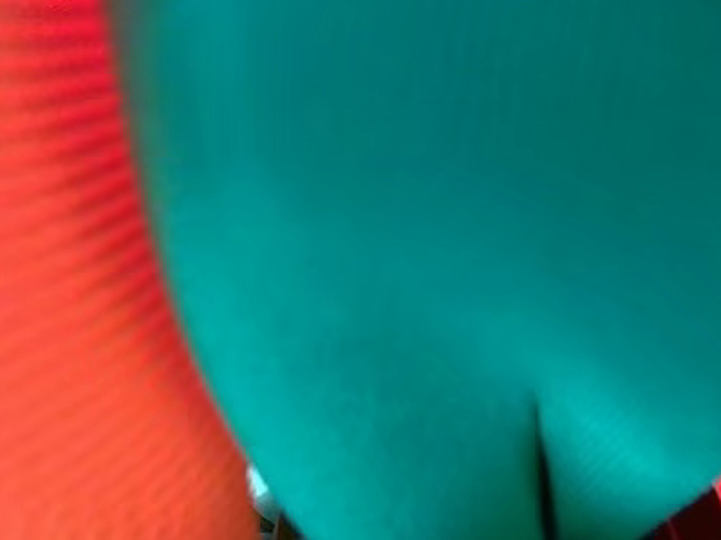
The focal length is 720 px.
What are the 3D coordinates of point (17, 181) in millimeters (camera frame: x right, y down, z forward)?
(-31, -8, 67)

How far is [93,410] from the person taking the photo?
0.06 metres

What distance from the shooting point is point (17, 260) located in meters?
0.07

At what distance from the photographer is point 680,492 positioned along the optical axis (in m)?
0.07

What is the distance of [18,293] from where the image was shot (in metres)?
0.06

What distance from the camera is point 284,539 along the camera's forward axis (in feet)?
0.21

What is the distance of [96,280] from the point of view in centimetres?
6.6

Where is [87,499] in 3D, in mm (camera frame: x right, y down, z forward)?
(-20, 17, 55)

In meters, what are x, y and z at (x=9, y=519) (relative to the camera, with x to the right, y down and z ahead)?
(-0.025, 0.018, 0.054)

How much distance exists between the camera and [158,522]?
55mm

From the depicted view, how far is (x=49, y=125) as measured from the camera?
0.07 meters

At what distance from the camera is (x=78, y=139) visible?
7.0cm
